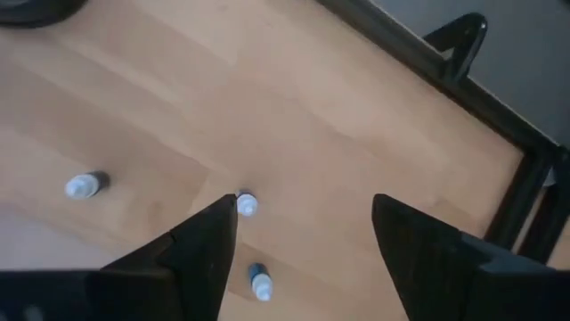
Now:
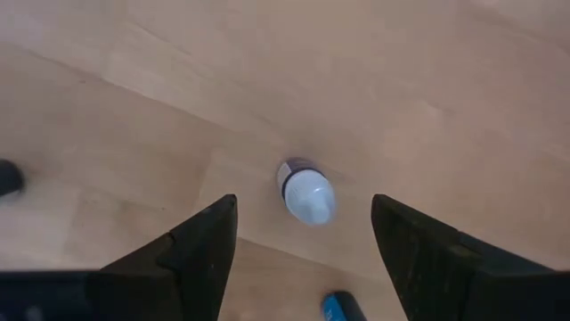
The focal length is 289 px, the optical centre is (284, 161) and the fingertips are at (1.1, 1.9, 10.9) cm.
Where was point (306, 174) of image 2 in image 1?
[248, 194]
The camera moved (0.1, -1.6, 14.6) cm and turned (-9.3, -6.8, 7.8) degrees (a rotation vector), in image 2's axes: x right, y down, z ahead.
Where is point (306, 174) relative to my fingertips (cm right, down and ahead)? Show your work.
In image 1: (248, 194)
Lens distortion: small
Corrected for the turn = (248, 194) rotated by (9.3, 6.8, -7.8) degrees = (284, 149)
Disparity in y = 149 − 174 = -25 px
Pixels from centre = 149 − 161 = -12 px
Depth = (focal length × move down − pixels from centre × move ahead) / disparity = (289 × (-1.6) − (-12) × 14.6) / (-25) = (-462.4 − (-175.2)) / (-25) = -287.2 / (-25) = 11.5 cm
Right of the camera = (x − centre x) × depth / focal length = (306 − 284) × 11.5 / 289 = 0.9 cm
Down from the camera = (y − centre y) × depth / focal length = (174 − 161) × 11.5 / 289 = 0.5 cm
From the fingertips = (right, down, depth) − fingertips = (0.9, 0.5, 11.5) − (1.1, 1.9, 10.9) = (-0.2, -1.4, 0.6) cm
If I closed now, would that point be between the fingertips? maybe
